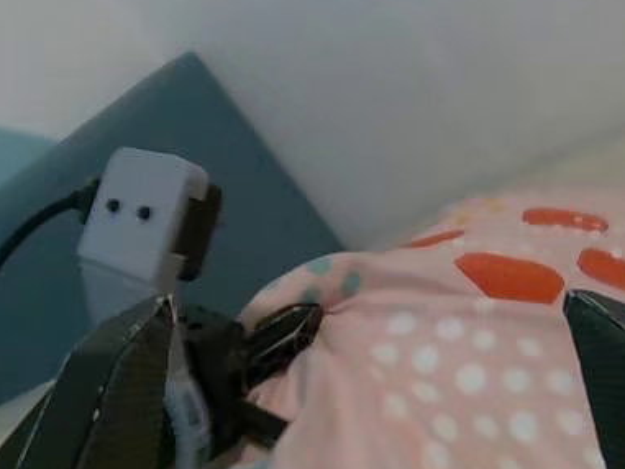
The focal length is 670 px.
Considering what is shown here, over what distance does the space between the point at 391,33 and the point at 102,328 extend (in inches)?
33.23

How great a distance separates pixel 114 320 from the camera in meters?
0.102

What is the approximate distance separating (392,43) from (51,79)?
17.36 inches

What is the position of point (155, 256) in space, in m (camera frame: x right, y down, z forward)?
(-0.056, 0.008, 0.237)

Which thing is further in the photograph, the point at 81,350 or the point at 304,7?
the point at 304,7

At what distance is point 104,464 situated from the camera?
0.079 meters

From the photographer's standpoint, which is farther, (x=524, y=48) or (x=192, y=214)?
(x=524, y=48)

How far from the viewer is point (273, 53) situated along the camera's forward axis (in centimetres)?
93.4

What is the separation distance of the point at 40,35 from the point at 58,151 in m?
0.191

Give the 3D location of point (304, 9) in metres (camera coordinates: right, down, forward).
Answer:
(-0.011, -0.306, 0.892)

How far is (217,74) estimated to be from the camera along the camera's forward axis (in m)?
0.963

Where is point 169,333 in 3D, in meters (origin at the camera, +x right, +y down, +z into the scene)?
(-0.024, 0.016, 0.110)

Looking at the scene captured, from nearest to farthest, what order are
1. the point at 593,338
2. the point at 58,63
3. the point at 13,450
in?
the point at 13,450 < the point at 593,338 < the point at 58,63

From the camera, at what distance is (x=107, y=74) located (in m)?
0.874

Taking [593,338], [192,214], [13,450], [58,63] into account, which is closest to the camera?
[13,450]

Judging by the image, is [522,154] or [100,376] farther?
[522,154]

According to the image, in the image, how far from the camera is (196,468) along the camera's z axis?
28.5 cm

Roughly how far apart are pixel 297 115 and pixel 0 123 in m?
0.402

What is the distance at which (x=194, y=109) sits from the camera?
0.867 m

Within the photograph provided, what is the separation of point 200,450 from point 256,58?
2.438 ft

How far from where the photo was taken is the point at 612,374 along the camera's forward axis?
0.096 metres

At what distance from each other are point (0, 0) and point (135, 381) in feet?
2.744

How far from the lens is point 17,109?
77.7 cm
